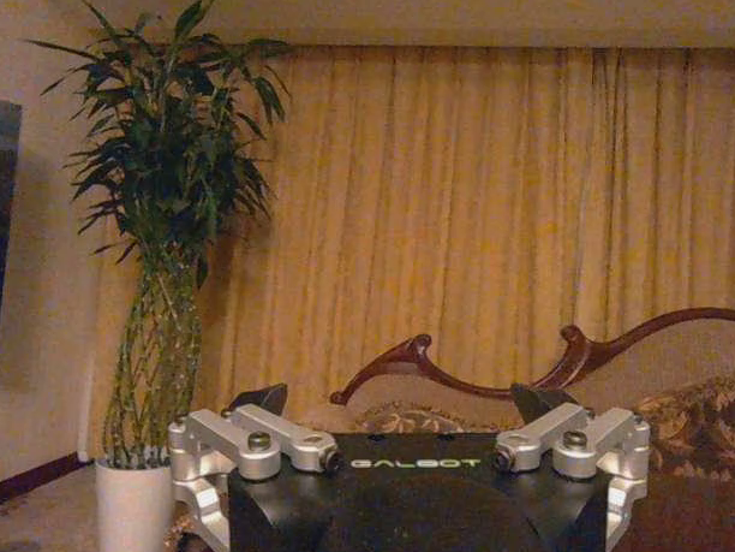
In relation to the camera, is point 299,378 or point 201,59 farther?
point 299,378

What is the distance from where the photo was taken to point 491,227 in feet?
7.602

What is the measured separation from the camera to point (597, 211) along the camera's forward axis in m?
2.238

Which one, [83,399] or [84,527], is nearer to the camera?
[84,527]

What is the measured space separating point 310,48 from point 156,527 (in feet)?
7.608

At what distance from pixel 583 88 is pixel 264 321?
196.2cm

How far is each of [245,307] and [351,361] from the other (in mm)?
615

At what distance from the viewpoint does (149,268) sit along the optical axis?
1795mm

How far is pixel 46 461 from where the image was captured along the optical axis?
2321mm

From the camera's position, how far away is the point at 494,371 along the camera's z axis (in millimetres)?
2295

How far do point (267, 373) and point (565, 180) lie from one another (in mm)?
1756

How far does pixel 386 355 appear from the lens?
183.5cm

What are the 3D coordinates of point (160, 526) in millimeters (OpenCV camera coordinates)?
(-766, 924, 1737)

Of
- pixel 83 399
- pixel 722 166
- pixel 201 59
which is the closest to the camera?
pixel 201 59

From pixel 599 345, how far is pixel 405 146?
1.318 meters

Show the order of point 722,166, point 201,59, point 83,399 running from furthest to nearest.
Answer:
point 83,399 > point 722,166 > point 201,59

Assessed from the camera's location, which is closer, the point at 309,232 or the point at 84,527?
the point at 84,527

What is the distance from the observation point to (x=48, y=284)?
227.2 cm

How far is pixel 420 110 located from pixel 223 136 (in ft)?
3.358

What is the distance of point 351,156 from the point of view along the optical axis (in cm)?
243.9

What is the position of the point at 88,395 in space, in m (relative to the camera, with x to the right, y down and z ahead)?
(-1.493, 0.637, 2.533)

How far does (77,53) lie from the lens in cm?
160.7

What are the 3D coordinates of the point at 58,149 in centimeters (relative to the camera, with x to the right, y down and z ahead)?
(-147.3, -60.1, 227.5)
